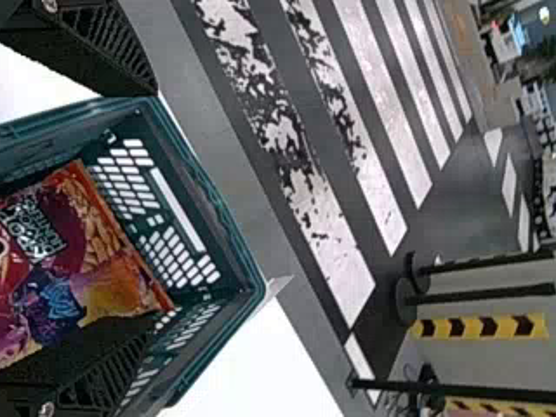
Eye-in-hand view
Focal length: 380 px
- Next: depth of pixel [482, 141] minus depth of pixel [414, 304].
A. 3.12 m
B. 6.12 m
C. 4.37 m
D. 8.57 m
- A. 3.12 m
- Measure the straight-line distance from pixel [322, 251] to pixel [414, 304].
A. 0.22 m
B. 0.11 m
C. 0.45 m
D. 0.91 m
- D. 0.91 m
- Camera-to-pixel [431, 374] range?
A. 2.45 m
B. 1.73 m
- A. 2.45 m
- How far is pixel [529, 231] from where the picture was taken?
A. 6.97 m
B. 4.74 m
- A. 6.97 m
- closer to camera: pixel [322, 251] or pixel [395, 94]?
A. pixel [395, 94]
B. pixel [322, 251]
- B. pixel [322, 251]
